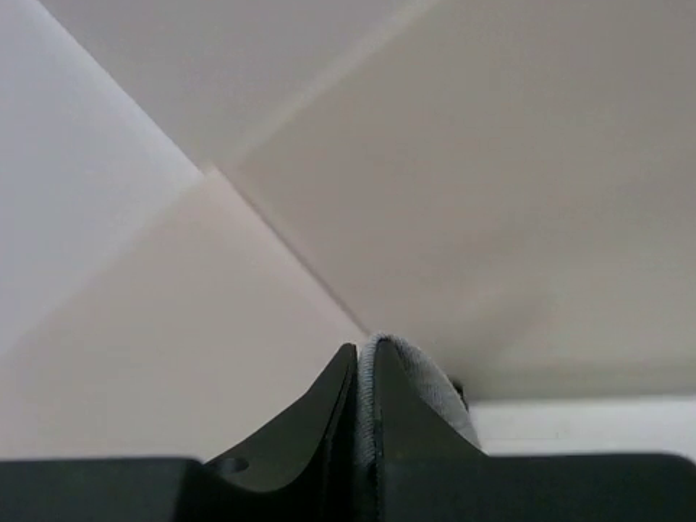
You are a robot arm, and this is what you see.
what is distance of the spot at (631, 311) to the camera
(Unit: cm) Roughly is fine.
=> 64 cm
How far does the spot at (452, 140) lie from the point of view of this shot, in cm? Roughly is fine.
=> 62 cm
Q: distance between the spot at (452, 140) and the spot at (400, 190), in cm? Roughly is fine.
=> 12 cm
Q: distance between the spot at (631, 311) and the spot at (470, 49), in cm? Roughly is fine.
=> 35 cm
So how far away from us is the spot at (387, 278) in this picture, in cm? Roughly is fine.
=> 87 cm
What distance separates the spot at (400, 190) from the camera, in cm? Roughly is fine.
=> 72 cm
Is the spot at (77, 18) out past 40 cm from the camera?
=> yes
